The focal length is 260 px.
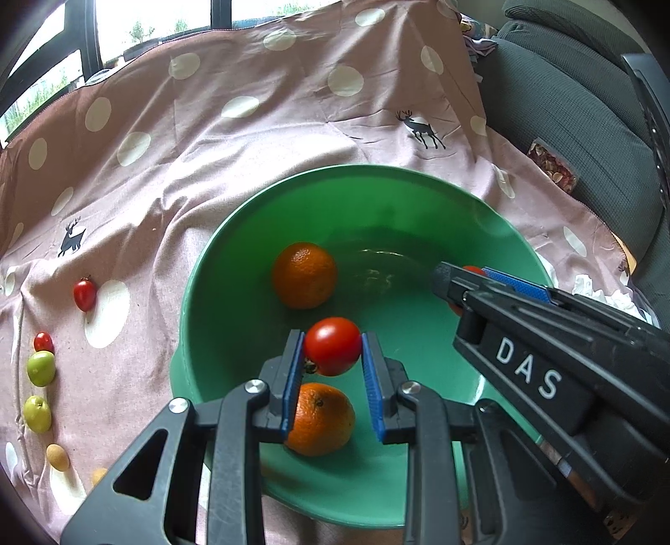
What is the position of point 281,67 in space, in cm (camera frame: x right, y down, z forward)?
(-10.2, -38.8, 35.8)

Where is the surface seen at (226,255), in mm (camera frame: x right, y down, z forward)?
(-60, -11, 131)

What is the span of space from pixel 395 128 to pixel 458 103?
0.180 metres

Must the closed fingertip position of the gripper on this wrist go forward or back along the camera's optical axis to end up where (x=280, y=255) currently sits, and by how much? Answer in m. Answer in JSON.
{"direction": "forward", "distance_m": 0.036}

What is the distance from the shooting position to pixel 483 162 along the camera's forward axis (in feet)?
1.196

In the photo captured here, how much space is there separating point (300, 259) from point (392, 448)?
13.3 cm

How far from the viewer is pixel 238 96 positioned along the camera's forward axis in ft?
1.142

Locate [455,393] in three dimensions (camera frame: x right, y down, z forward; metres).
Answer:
(0.081, 0.081, 0.148)

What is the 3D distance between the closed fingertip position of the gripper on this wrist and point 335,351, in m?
0.026

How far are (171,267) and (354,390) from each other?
0.161 m

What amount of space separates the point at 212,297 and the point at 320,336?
0.058 meters

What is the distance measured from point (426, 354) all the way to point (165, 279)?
0.201 metres

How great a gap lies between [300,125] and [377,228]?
0.268 meters

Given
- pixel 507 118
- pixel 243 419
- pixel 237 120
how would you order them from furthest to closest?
pixel 507 118 → pixel 237 120 → pixel 243 419

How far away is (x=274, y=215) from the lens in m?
0.156

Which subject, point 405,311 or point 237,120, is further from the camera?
point 237,120

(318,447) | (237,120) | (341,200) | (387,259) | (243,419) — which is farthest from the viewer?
(237,120)

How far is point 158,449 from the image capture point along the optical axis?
0.047m

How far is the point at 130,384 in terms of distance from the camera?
0.136m

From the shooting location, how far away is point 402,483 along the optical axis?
0.314 ft

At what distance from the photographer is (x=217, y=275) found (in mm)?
124

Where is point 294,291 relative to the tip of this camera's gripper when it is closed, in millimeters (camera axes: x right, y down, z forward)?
(-26, -24, 29)

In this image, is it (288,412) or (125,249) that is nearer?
(288,412)

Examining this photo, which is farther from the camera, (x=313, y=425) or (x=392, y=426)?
(x=313, y=425)

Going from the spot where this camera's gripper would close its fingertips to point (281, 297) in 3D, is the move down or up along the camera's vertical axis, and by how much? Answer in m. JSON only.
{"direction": "up", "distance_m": 0.020}

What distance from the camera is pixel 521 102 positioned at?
369 mm

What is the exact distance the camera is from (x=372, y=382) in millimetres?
84
